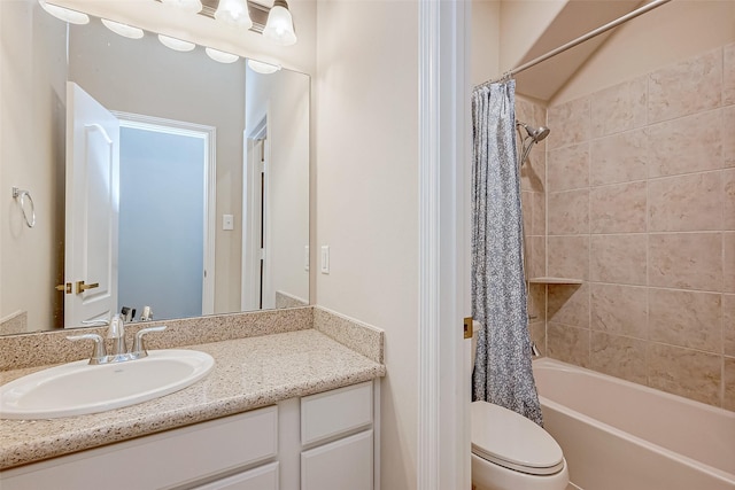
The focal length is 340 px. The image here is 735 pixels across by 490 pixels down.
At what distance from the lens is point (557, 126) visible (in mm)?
2281

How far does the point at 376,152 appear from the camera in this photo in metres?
1.15

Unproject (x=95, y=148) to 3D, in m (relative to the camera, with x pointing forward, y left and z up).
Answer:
(1.19, 0.95, 0.34)

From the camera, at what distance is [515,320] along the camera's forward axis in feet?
5.29

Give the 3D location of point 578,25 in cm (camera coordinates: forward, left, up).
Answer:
(186, -115, 120)

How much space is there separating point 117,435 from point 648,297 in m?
2.39

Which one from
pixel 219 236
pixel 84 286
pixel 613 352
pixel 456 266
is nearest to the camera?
pixel 456 266

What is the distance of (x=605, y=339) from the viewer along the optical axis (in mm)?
2059

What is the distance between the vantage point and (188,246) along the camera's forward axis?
4.53 feet

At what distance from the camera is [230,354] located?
1188mm

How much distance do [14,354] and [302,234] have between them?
1.00 metres

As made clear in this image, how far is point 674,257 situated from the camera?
1.78 m

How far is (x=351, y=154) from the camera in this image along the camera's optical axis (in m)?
1.29

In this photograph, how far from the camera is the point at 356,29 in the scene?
127 centimetres

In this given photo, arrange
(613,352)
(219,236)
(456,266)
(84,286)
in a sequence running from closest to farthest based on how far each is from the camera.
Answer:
(456,266), (84,286), (219,236), (613,352)

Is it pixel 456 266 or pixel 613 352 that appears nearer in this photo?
pixel 456 266

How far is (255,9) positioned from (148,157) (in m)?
0.74

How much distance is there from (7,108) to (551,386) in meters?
2.79

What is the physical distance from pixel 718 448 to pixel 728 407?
0.20m

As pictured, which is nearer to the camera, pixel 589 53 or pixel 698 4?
pixel 698 4

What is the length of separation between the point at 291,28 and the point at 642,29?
6.27 ft

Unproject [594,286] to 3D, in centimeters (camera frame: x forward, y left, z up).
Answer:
(211, -141, -26)

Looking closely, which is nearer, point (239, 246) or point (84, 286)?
point (84, 286)
